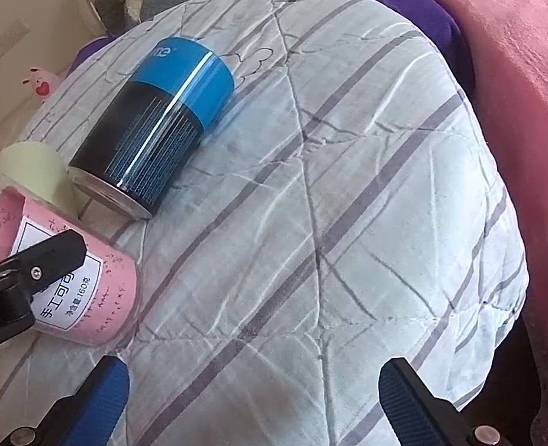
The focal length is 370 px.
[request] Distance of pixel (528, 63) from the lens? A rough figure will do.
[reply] 36 centimeters.
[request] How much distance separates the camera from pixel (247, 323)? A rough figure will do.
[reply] 16 centimeters.
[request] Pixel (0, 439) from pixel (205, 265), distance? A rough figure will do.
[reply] 22 centimeters.
